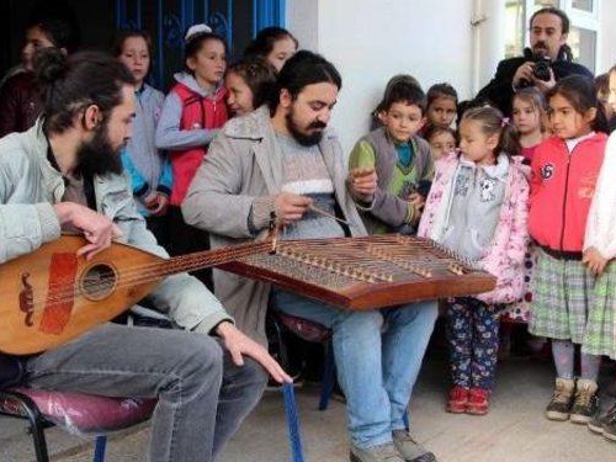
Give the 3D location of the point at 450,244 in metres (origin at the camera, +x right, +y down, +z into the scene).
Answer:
(0.61, 0.06, 3.70)

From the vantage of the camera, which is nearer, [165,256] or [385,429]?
[165,256]

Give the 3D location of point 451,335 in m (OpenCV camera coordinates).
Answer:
(0.62, 0.46, 3.72)

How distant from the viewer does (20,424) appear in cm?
333

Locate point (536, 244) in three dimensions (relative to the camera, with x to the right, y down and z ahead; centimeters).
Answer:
(99, 6, 369)

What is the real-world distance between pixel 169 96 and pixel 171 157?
0.92ft

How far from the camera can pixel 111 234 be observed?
2273mm

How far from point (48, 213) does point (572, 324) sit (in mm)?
2314

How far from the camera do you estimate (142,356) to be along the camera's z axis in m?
2.20

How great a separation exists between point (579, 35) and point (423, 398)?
567 cm

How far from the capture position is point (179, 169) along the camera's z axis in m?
3.94

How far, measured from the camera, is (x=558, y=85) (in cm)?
361

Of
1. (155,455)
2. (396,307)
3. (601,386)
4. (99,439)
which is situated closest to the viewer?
(155,455)

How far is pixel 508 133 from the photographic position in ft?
13.1

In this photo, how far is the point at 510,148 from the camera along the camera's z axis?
4064mm

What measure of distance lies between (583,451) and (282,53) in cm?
214

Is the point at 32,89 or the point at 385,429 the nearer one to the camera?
the point at 385,429

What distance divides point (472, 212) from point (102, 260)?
187 centimetres

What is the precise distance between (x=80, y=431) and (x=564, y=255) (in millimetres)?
2172

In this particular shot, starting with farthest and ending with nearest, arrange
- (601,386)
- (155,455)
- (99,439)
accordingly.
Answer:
(601,386) > (99,439) > (155,455)

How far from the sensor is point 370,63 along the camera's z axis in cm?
447

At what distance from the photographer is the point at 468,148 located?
367cm
